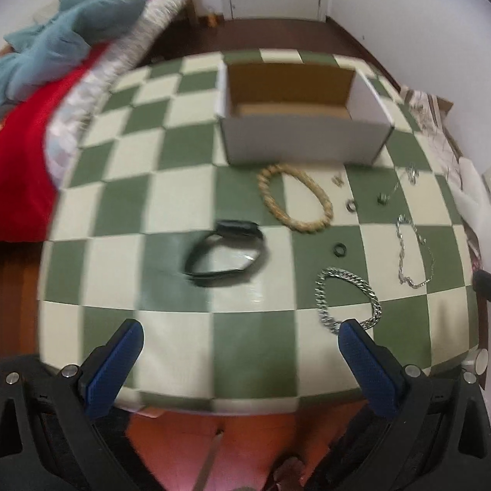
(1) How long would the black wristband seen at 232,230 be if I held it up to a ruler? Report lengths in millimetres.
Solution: close to 73 mm
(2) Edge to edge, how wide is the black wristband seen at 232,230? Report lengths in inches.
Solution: I'd say 2.0 in.
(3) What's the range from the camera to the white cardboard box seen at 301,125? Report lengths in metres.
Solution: The white cardboard box seen at 301,125 sits about 0.198 m away.
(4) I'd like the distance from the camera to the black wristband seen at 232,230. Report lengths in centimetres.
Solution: Somewhere near 20.2 cm.
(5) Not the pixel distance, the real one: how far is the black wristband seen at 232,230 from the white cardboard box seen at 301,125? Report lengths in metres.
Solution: 0.120 m
